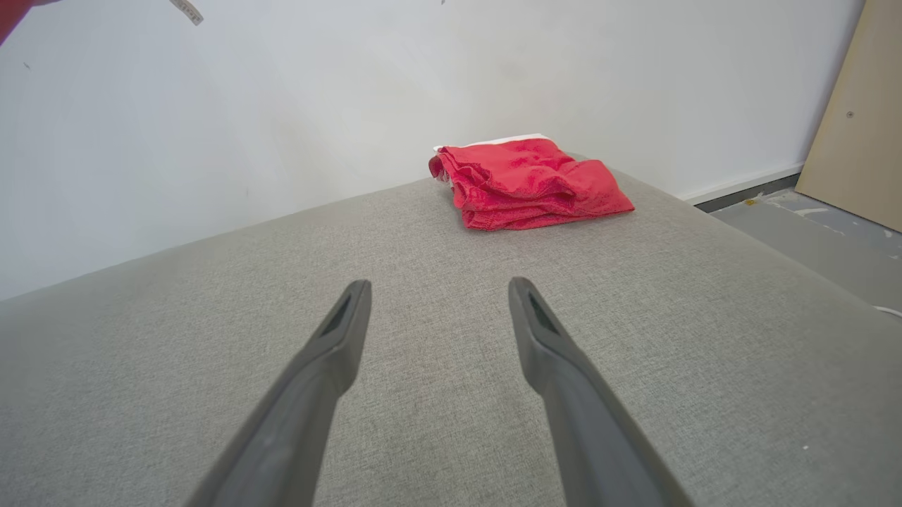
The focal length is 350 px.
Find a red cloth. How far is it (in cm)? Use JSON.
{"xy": [524, 189], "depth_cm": 28.0}
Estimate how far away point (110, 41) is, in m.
0.422
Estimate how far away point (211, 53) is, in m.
0.460
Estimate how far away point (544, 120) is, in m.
0.633
